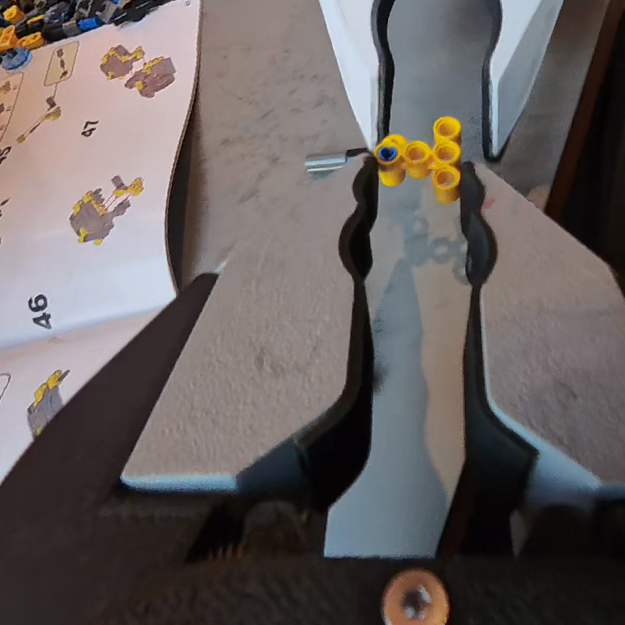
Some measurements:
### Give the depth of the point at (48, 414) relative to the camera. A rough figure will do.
19 cm

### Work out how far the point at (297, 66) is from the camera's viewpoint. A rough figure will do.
23 cm

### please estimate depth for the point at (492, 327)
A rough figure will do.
8 cm

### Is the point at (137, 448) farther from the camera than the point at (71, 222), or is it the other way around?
the point at (71, 222)

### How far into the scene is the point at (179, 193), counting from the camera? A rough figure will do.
23 cm

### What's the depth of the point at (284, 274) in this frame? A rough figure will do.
10 cm

